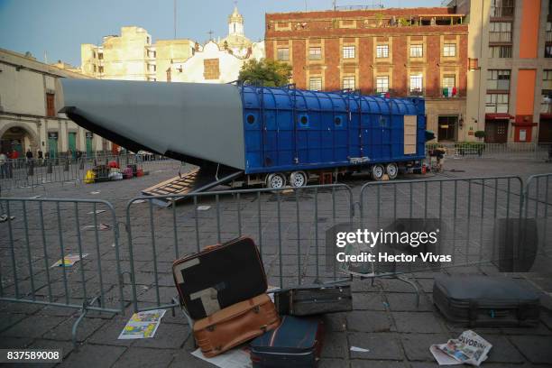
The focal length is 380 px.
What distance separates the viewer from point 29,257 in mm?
3883

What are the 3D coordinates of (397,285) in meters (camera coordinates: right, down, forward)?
(1.38, 1.15, 4.31)

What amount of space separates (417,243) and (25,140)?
37156 mm

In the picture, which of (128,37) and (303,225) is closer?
(303,225)

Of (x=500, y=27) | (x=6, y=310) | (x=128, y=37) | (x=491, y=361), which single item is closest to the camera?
(x=491, y=361)

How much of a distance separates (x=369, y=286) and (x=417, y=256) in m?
0.63

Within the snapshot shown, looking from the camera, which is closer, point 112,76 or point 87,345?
point 87,345

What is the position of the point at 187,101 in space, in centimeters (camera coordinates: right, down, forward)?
(-223, -207, 950)

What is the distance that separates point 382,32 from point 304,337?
1721 inches

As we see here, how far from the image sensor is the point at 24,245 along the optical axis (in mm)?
6395

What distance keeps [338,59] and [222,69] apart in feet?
50.0

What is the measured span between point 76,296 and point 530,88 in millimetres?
49002

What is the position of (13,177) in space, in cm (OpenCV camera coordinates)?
(-1076, -28, 1551)

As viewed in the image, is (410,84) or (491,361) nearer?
(491,361)

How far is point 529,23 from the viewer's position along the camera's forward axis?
133 feet

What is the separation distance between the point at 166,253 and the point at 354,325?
3.30 m

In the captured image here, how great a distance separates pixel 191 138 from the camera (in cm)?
960

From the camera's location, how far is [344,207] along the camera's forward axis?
7910 mm

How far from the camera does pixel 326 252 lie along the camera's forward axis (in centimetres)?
478

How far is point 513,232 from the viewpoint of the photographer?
462cm

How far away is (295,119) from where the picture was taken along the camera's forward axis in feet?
38.0

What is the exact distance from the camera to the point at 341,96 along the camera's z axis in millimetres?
12930

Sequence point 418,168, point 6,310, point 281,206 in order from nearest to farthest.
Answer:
point 6,310
point 281,206
point 418,168
